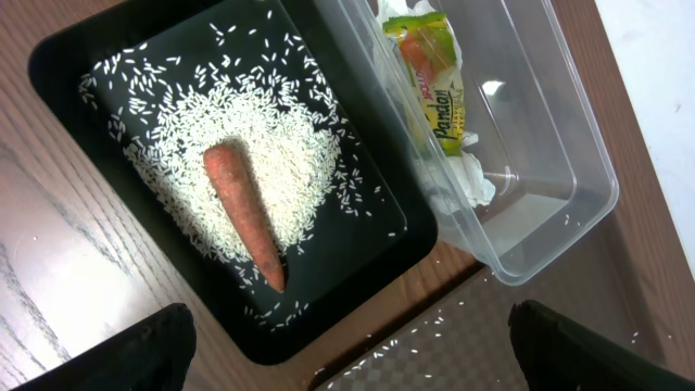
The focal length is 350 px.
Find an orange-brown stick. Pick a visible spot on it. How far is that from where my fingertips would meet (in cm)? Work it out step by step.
Where the fingertips would meet: at (346, 321), depth ≈ 9.5 cm
Orange-brown stick: at (244, 212), depth ≈ 26.8 cm
Forward = object depth - fingertip depth = 26.8 - 9.5 = 17.3 cm
Right of the fingertips ≈ -7.9 cm
Down from the fingertips ≈ -2.1 cm
Distance = sqrt(forward^2 + right^2 + down^2) = sqrt(17.3^2 + (-7.9)^2 + (-2.1)^2) = 19.1 cm
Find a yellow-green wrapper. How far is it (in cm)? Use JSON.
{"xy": [436, 92], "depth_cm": 28.8}
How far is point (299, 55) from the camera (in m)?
0.293
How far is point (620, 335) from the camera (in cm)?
43.2
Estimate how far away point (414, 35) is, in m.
0.294
